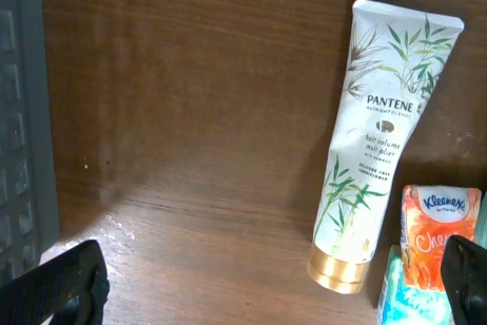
**Question:** Suppose a half-photo thumbnail must exclude the Pantene tube. Which half, right or left, should it show?
A. right
B. left
**Answer:** B

**Question:** Suppose the picture were reflected as in a mirror. Where would the orange tissue pack sit relative to the gripper, left or right?
A. left
B. right
**Answer:** A

**Question:** Discarding the one that sits lower in the picture, which of the orange tissue pack or the Pantene tube is kept?
A. the Pantene tube
B. the orange tissue pack
**Answer:** A

